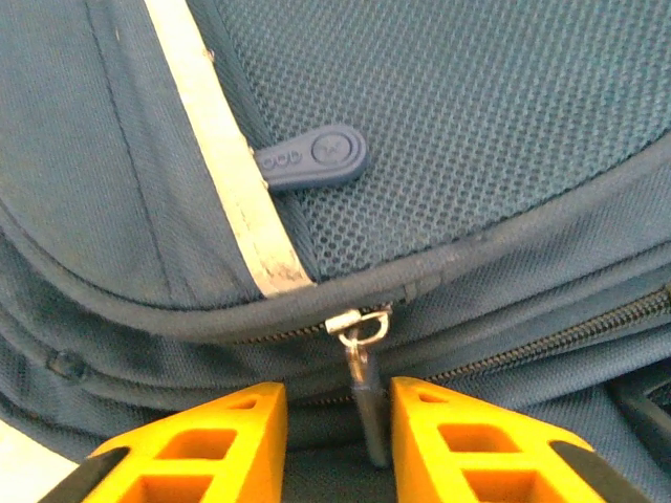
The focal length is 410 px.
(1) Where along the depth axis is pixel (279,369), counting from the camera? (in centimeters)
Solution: I'd estimate 10.0 cm.
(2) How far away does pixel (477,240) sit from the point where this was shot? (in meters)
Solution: Around 0.076 m.
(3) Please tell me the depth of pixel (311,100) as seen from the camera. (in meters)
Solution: Around 0.090 m.
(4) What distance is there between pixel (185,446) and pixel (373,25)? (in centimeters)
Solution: Looks like 9.7 cm.
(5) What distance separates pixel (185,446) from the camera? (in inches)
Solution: Roughly 2.8 in from the viewpoint.
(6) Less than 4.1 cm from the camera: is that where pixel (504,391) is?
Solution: no
